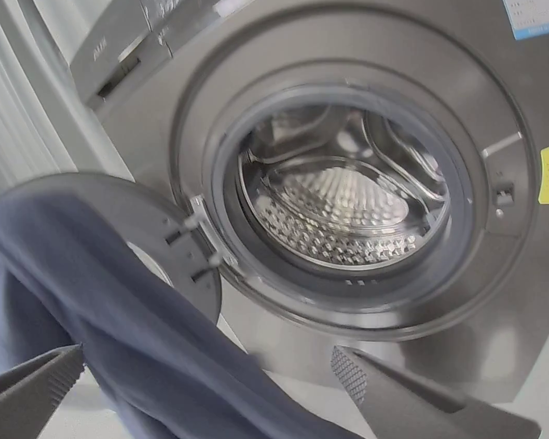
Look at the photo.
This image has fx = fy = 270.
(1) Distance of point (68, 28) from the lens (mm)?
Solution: Approximately 765 mm.
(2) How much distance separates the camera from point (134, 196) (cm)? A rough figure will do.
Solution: Approximately 34 cm.
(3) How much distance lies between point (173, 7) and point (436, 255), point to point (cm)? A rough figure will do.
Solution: Approximately 40 cm.
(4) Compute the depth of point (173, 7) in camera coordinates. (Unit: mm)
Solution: Approximately 218 mm.
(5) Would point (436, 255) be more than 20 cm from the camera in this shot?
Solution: Yes.
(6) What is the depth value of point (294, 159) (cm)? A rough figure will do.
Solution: Approximately 63 cm.
